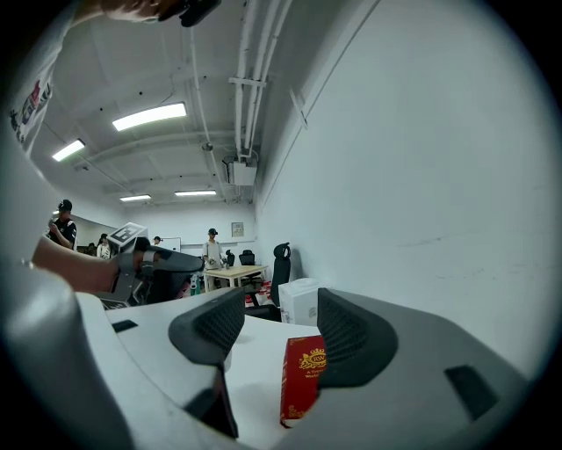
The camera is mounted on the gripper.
Given point (207, 166) and point (262, 150), return the one closer to the camera.
Answer: point (262, 150)
point (219, 218) or point (251, 174) nearer to camera
Answer: point (251, 174)
How far is point (185, 178) from where the picture was taken?
Answer: 3.52 meters
For the log: distance between point (207, 166) and point (185, 178)?
Answer: 1.01 meters
what depth is point (270, 295) at
Answer: 1.46 meters
How far into the scene is point (272, 148), counting from the camera?
Answer: 2.10 meters
